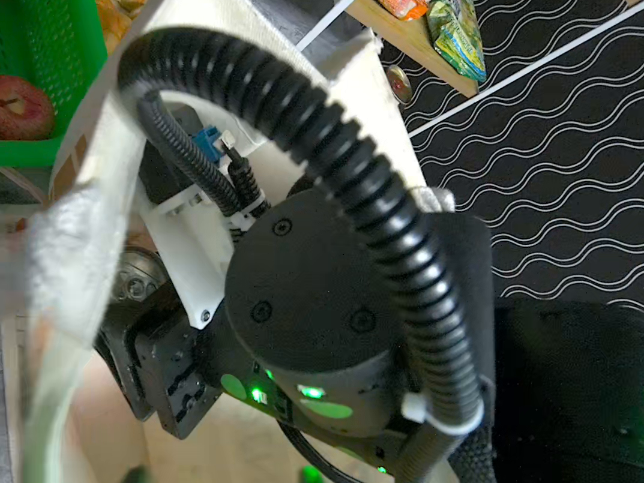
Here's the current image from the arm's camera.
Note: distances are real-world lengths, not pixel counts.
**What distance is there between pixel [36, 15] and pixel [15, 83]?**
81 millimeters.

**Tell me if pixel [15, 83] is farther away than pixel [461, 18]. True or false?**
False.

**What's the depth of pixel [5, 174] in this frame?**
286 millimeters.

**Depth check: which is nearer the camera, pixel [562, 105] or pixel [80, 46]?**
Pixel [80, 46].

